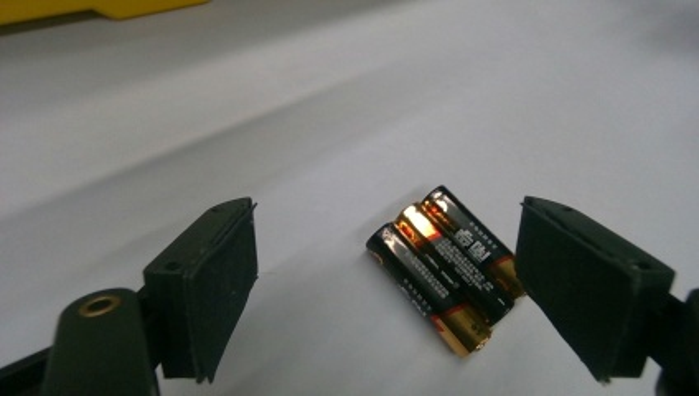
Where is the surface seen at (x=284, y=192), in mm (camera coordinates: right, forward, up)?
(-26, 144, 2)

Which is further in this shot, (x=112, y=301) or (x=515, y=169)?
(x=515, y=169)

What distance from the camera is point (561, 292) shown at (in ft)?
0.26

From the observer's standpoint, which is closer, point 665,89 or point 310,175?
point 310,175

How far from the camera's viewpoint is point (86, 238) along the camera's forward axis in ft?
0.40

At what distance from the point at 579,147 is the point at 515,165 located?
0.152 feet

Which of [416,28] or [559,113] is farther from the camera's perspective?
[416,28]

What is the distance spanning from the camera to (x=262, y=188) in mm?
143

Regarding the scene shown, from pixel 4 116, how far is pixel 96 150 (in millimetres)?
40

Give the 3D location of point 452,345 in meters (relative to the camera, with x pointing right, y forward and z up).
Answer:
(0.034, 0.119, -0.049)

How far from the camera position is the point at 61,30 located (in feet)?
0.56

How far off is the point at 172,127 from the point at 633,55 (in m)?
0.30

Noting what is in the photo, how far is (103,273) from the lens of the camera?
0.380 ft

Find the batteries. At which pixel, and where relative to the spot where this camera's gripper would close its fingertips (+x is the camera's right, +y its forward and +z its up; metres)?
(445, 266), offset (0.024, 0.013, -0.017)

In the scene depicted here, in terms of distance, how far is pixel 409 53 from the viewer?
0.687 ft

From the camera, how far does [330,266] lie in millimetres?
130

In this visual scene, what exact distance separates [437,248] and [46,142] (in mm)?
155

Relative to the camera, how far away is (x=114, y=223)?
0.12m
